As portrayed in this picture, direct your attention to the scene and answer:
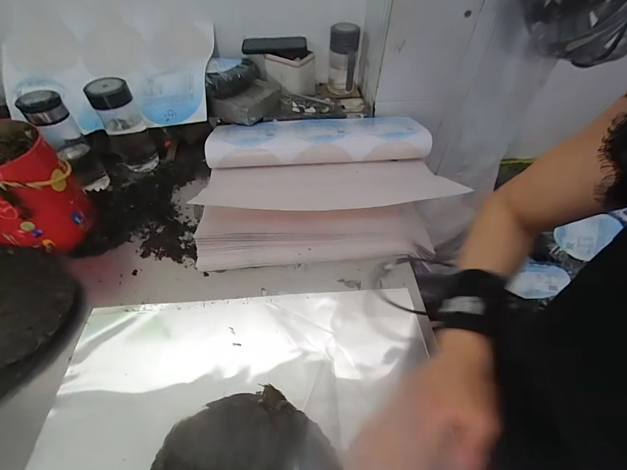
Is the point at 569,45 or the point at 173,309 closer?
the point at 173,309

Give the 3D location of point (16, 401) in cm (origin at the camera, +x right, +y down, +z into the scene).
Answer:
(-38.5, 21.6, 39.8)

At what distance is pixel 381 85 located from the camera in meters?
0.785

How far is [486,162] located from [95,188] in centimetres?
104.2

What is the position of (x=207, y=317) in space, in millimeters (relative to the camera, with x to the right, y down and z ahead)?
(-161, 126, 469)

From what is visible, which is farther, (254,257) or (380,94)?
(380,94)

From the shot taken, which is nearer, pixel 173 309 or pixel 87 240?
pixel 173 309

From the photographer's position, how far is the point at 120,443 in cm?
37.3

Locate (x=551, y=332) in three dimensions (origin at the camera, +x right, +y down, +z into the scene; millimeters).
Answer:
(257, 106, 332)

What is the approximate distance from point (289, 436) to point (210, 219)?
34.0cm

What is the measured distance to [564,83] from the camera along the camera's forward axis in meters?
0.801

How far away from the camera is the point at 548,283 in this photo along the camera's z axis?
71.5 centimetres

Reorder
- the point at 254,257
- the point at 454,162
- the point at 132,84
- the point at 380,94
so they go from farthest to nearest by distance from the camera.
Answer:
the point at 454,162, the point at 380,94, the point at 132,84, the point at 254,257

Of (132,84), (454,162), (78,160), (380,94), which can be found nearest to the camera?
(78,160)

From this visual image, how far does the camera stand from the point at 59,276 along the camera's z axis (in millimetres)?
493

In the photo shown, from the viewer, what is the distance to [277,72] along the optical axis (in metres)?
0.797

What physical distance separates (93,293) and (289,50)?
68.8 cm

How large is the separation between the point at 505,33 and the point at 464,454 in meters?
0.865

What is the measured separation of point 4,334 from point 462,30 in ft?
3.265

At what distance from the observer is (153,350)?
17.24 inches

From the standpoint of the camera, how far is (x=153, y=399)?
0.405 metres

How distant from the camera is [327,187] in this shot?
725 millimetres

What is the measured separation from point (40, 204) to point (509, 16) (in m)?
0.986
